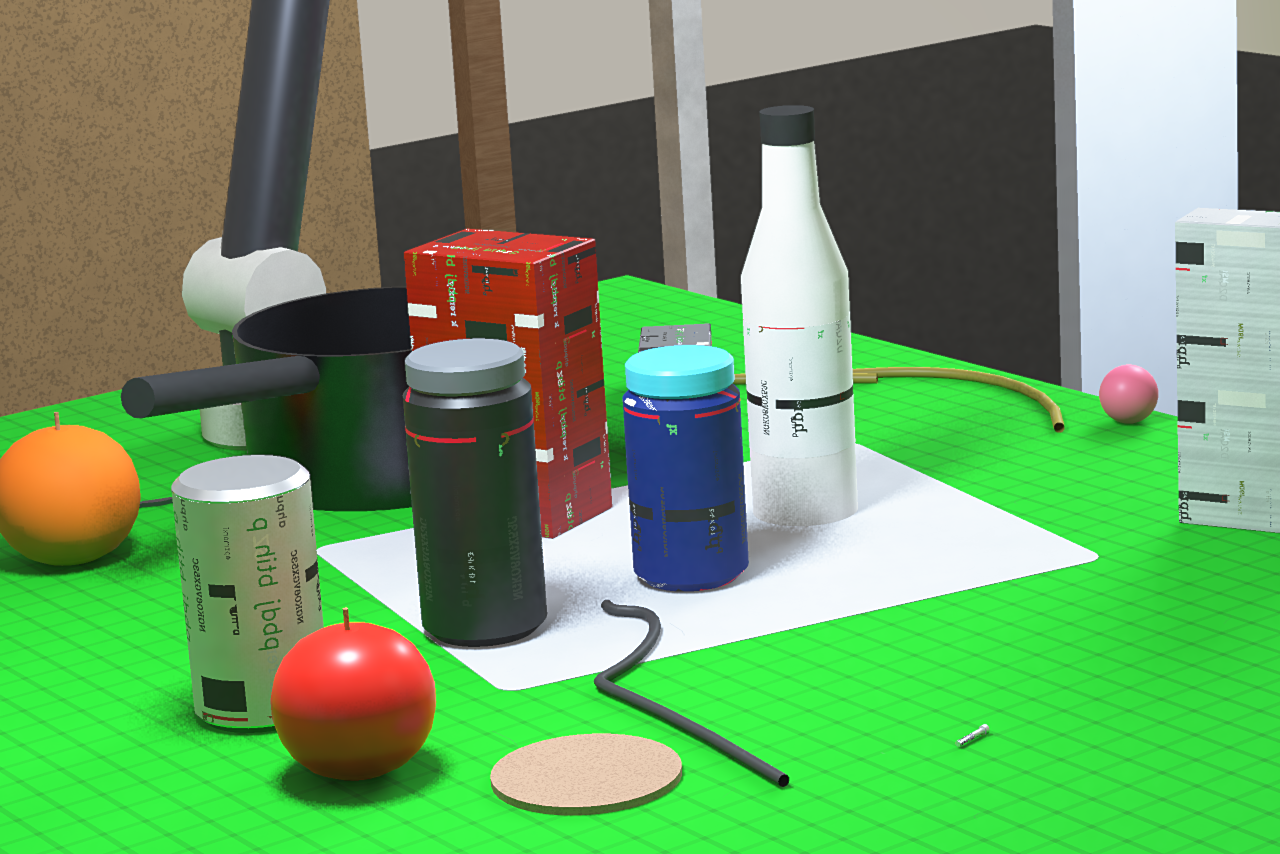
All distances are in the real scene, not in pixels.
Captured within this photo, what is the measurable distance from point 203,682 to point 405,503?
0.35m

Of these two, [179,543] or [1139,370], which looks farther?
[1139,370]

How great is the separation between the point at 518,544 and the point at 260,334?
401 mm

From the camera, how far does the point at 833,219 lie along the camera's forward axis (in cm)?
593.7

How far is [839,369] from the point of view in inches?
69.24

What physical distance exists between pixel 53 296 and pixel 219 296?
4.795 feet

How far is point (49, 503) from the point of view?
1744 millimetres

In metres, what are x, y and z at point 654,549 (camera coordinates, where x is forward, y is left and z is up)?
(1.671, -0.008, -0.065)

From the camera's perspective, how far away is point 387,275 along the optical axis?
18.729ft

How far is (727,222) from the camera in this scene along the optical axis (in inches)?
234.93

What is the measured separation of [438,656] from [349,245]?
203.2 cm

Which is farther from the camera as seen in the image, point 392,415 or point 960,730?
point 392,415

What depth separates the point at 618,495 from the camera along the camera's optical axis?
6.073 ft

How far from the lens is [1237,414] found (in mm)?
1706

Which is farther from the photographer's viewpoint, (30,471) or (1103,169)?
(1103,169)

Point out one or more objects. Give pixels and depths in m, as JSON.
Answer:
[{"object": "coaster", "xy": [586, 774], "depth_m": 1.431}, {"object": "ball", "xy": [1128, 394], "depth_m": 1.913}]

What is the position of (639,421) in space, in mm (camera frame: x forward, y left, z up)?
(1656, 0, 3)

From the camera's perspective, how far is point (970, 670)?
1541mm
